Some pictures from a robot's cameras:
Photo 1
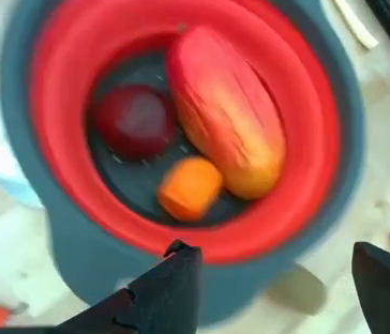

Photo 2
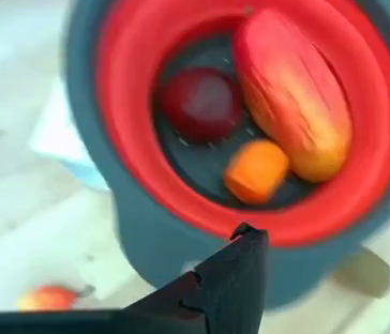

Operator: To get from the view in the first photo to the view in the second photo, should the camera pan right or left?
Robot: Left.
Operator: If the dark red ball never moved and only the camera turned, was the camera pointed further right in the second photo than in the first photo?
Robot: No.
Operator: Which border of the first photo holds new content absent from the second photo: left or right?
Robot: Right.
